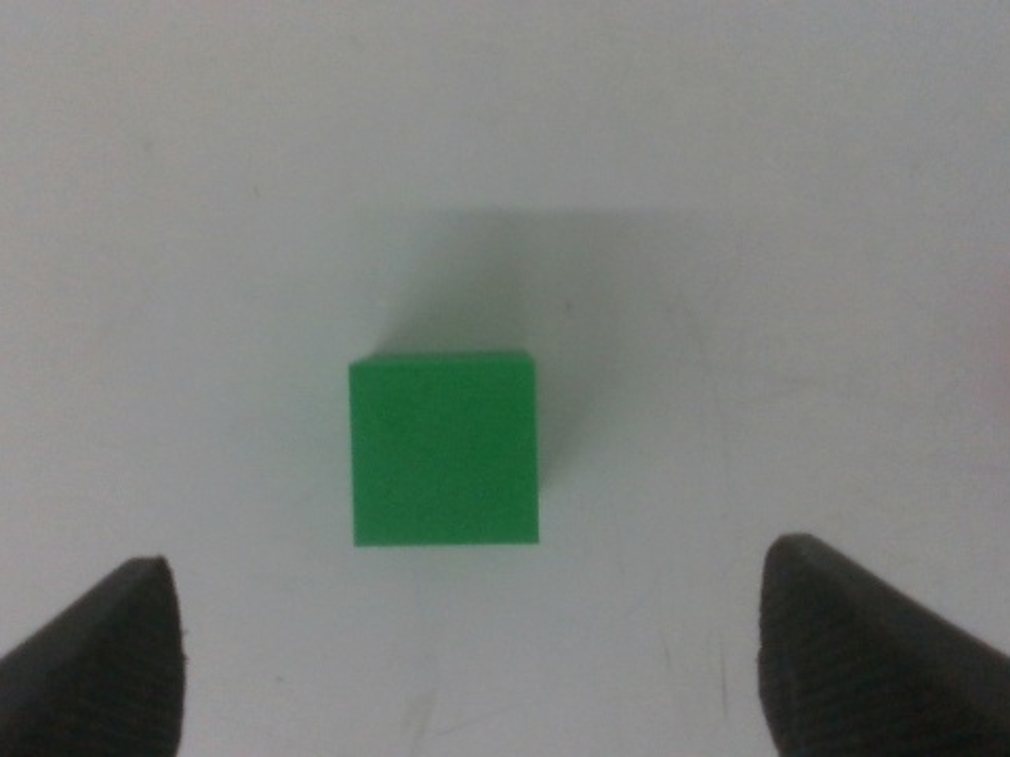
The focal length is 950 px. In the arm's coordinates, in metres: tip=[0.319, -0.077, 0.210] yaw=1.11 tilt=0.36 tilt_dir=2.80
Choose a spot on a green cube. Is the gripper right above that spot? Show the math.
Green cube: pixel (447, 446)
Going straight down, the gripper lands at: (493, 479)
Error right in the image ≈ -0.012 m
Error up in the image ≈ 0.009 m
Image right, in the arm's axes = (cos(yaw), sin(yaw)) = (cos(1.11), sin(1.11)) = (0.445, 0.896)
Image up, in the arm's axes = (-sin(yaw), cos(yaw)) = (-0.896, 0.445)
Move = error right × image right + error up × image up = -0.012 × (0.445, 0.896) + 0.009 × (-0.896, 0.445) = (-0.013, -0.007) m
New position = tip + move = (0.319, -0.077) + (-0.013, -0.007) = (0.306, -0.084) m
Distance to move = √((-0.013)² + (-0.007)²) = 0.015 m
Lined up (within 0.02 m)? 0.015 < 0.02, so yes
